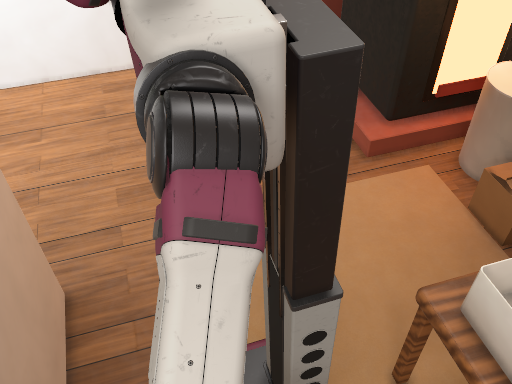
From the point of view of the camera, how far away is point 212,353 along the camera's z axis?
0.367 metres

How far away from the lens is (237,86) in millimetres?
437

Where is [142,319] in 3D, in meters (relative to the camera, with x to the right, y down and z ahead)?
(-0.442, 0.497, 1.856)

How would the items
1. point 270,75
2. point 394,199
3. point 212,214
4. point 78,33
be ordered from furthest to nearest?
point 78,33 → point 394,199 → point 270,75 → point 212,214

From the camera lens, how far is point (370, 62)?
2.580 meters

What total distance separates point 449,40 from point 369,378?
1.598 m

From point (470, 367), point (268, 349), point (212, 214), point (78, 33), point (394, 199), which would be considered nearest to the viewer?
point (212, 214)

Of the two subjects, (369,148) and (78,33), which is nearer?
(369,148)

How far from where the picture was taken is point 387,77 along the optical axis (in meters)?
2.442

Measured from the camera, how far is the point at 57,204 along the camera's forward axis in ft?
7.600

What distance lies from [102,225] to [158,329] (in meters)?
1.944

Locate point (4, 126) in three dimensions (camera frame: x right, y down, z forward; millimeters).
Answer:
(-1470, -383, 2784)

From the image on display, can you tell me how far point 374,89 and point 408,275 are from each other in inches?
43.26

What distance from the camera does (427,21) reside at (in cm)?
218.4

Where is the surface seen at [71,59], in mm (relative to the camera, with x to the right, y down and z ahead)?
(-1195, -858, 3085)

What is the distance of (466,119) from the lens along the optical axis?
2573mm

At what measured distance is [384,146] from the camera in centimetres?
251.3

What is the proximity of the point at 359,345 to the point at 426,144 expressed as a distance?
1303 mm

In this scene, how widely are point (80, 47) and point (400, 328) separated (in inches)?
99.78

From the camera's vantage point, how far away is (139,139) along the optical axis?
8.788 ft

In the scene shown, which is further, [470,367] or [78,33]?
[78,33]

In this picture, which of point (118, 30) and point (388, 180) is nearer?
point (388, 180)

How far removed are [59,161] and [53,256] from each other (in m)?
0.664
